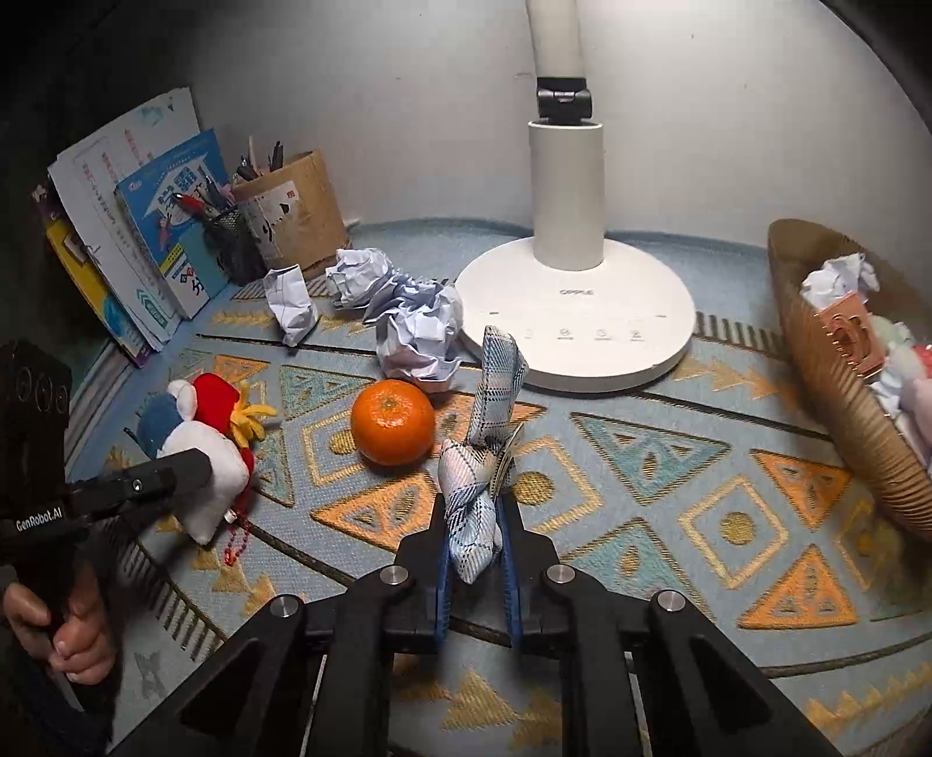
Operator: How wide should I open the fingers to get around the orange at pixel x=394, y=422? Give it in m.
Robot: approx. 0.039 m
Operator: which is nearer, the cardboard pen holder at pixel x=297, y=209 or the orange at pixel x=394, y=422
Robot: the orange
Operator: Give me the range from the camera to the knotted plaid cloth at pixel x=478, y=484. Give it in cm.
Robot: approx. 10.6 cm
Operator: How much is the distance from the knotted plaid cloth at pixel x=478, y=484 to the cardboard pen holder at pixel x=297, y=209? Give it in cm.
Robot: approx. 30.0 cm
